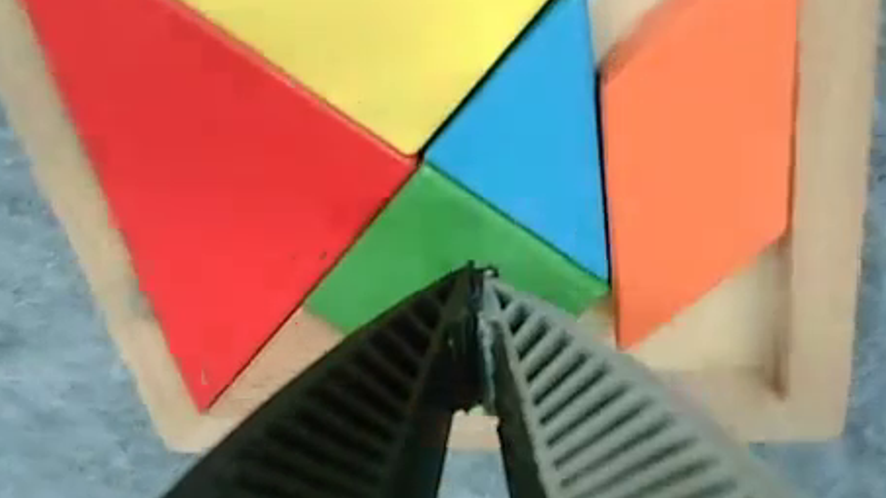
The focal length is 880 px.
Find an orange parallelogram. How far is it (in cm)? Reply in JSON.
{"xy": [699, 127], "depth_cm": 12.1}
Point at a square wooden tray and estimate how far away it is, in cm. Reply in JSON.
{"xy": [845, 90], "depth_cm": 11.8}
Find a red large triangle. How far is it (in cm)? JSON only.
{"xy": [182, 168], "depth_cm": 12.9}
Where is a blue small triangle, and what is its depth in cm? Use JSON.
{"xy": [525, 147], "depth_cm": 12.3}
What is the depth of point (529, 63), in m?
0.117
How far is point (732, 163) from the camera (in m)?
0.123
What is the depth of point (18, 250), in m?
0.152
